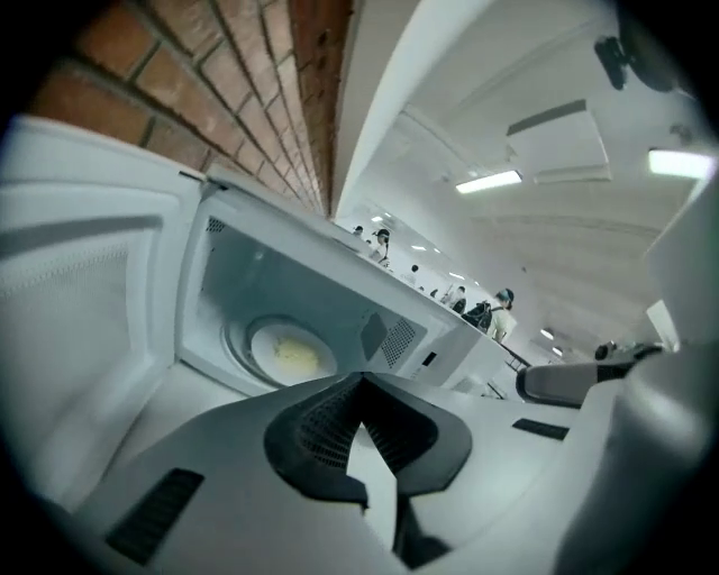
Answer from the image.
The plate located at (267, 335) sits 287 millimetres from the camera.
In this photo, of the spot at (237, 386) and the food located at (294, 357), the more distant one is the food located at (294, 357).
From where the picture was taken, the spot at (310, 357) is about 292 millimetres away.
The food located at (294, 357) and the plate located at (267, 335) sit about 68 millimetres from each other.
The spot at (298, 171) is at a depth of 588 millimetres.
